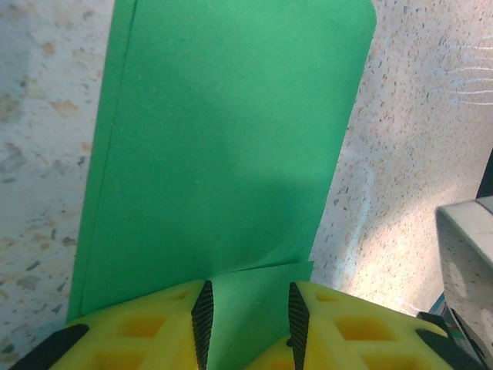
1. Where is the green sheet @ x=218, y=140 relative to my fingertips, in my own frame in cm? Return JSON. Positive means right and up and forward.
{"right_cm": -0.9, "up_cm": 4.6, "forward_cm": 1.1}
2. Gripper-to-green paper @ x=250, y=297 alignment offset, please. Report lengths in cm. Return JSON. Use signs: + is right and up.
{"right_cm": 0.0, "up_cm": -1.6}
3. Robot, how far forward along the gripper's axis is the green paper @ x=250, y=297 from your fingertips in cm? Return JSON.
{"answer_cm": 1.3}
